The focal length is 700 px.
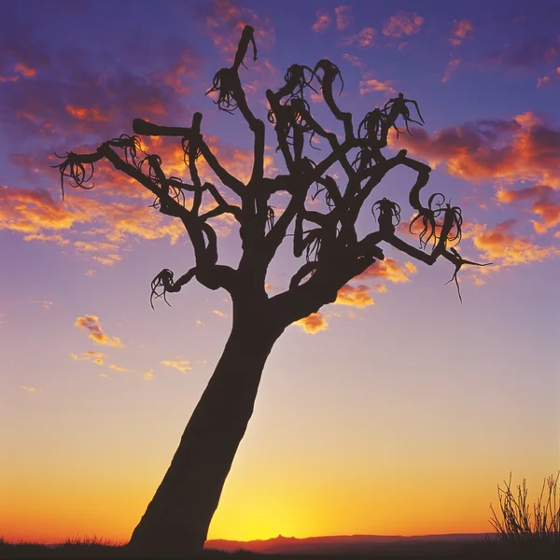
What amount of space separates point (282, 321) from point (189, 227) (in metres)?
2.11

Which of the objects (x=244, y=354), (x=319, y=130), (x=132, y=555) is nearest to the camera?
(x=132, y=555)

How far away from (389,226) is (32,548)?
7.37 metres

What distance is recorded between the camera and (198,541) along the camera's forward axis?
9.51 m

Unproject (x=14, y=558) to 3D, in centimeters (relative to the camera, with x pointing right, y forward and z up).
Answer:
(-310, 820, -325)

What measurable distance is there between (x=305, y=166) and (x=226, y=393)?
13.6 ft

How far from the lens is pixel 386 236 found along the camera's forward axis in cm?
1172

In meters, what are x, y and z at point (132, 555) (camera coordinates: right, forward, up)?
(-1.87, 8.88, -3.49)

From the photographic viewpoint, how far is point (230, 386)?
10.2m

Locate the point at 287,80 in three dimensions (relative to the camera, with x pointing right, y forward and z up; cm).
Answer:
(14, 1250, 355)

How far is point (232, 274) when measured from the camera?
11047 mm

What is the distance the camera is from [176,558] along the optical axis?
893 cm

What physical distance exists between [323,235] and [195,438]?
384 centimetres

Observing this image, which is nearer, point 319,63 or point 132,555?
point 132,555

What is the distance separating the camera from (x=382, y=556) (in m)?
9.10

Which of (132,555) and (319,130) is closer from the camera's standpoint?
(132,555)

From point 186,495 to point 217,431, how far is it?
3.15 feet

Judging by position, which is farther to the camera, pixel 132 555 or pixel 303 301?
pixel 303 301

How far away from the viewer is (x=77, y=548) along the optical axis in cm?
966

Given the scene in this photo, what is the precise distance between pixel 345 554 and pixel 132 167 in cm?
668

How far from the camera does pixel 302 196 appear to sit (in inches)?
448

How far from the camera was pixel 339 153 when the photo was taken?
1191 cm

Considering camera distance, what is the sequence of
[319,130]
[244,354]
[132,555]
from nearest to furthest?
1. [132,555]
2. [244,354]
3. [319,130]
